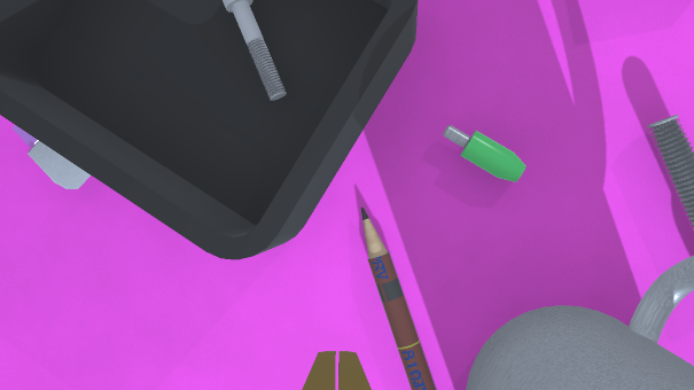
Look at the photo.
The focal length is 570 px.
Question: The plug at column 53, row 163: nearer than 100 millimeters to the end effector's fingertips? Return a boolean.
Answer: false

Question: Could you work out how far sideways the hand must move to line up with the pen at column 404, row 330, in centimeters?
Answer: 2.7 centimeters right

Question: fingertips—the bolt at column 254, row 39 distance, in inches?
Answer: 5.8 inches

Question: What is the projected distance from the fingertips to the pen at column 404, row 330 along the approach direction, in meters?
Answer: 0.076 meters

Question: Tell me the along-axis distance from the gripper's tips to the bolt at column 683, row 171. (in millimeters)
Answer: 86 millimeters

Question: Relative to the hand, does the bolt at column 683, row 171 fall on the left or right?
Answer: right

